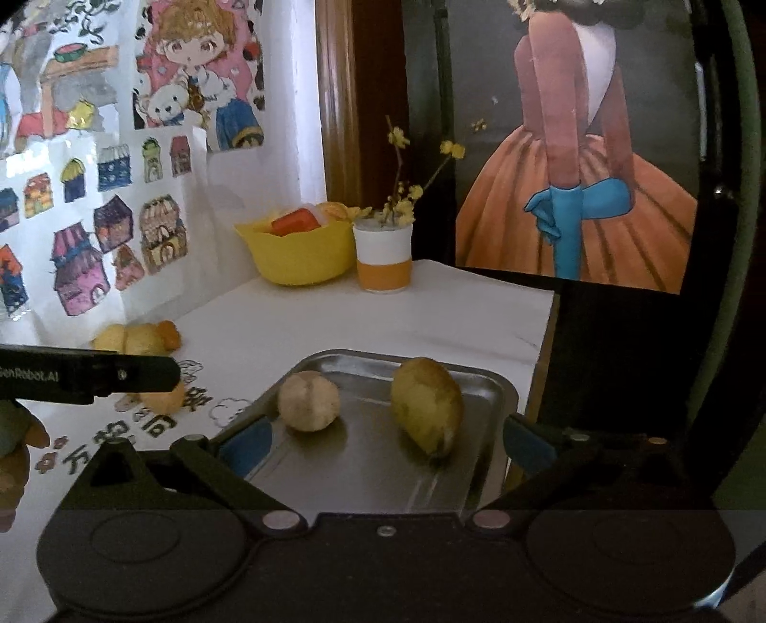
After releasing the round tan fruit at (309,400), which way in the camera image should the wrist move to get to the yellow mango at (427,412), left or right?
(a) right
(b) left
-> (a)
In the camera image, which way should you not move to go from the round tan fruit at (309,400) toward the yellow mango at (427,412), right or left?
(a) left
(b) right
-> (a)
